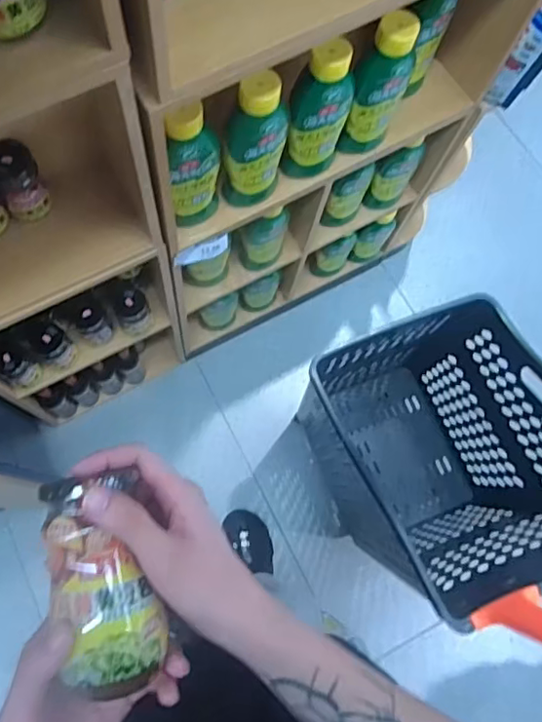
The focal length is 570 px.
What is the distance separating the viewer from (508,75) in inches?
40.20

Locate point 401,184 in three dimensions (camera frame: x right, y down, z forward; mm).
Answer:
(281, -390, 1262)

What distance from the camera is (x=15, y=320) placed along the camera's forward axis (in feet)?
2.731

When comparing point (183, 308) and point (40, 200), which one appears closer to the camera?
point (40, 200)

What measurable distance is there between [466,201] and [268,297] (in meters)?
0.804

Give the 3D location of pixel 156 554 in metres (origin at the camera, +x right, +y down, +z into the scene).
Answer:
(-0.070, 0.115, 0.344)

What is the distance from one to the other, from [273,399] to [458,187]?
0.910 meters

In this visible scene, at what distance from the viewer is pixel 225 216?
3.075ft

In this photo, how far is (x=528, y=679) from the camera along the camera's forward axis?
1493mm

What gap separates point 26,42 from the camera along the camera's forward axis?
468 millimetres

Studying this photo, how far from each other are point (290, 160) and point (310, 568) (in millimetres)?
1016

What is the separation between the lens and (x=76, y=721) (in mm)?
359

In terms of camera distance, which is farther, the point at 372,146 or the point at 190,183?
the point at 372,146

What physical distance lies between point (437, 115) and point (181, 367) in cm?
89.1

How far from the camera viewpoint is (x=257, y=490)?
4.842 feet

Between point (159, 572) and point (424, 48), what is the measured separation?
92.8 cm

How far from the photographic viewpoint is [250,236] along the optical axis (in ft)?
3.585

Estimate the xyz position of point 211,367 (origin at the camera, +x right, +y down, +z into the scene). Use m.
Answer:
(-0.170, 0.016, 1.563)

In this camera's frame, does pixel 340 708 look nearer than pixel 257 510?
Yes

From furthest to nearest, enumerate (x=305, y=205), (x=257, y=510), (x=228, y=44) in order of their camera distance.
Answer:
(x=257, y=510)
(x=305, y=205)
(x=228, y=44)

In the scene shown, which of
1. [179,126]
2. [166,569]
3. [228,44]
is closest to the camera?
[166,569]

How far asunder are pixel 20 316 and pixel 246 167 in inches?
16.31

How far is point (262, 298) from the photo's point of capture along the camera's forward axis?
1479 mm
